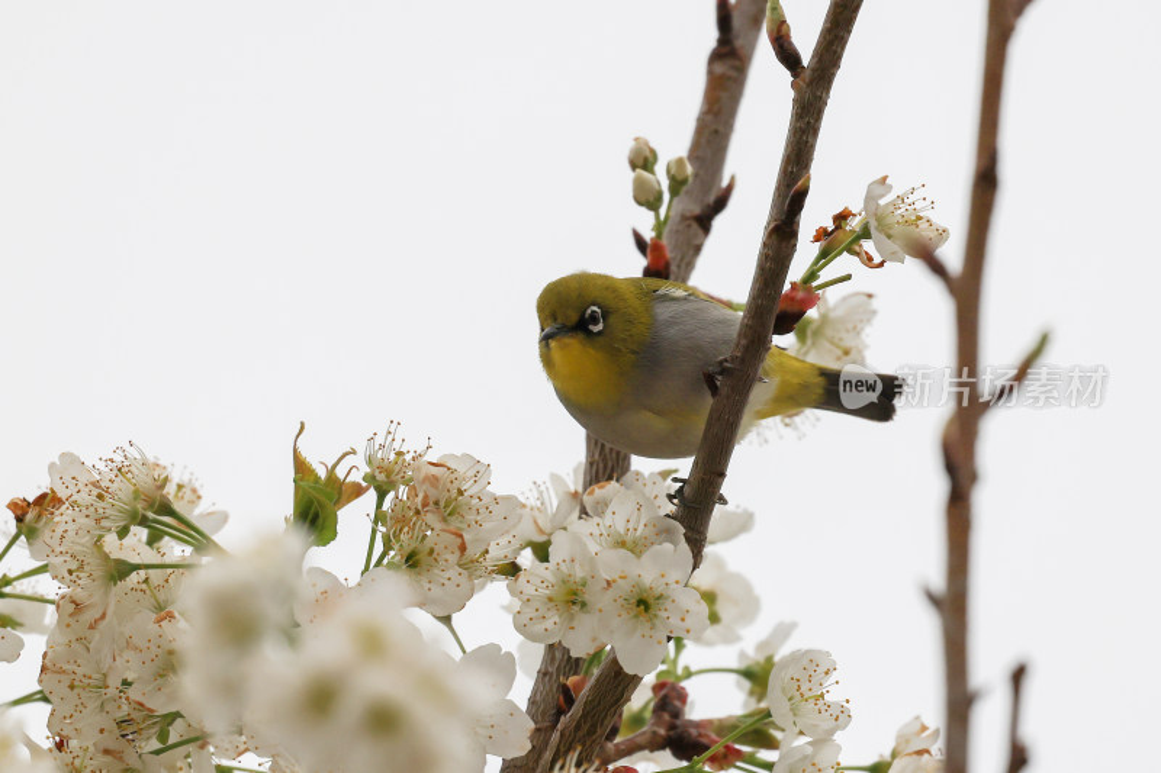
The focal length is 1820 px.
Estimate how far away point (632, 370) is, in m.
0.491
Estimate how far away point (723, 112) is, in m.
0.457
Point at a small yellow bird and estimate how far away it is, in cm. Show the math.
Location: (669, 366)
Endpoints: (542, 337), (893, 409)
Span in pixels = √((893 - 542)² + (409 - 337)²) = 358 px
Physical span ≈ 9.8 cm
Depth = focal length × physical span / span in pixels = 1820 × 9.8 / 358 = 49.8 cm
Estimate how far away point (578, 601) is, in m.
0.351
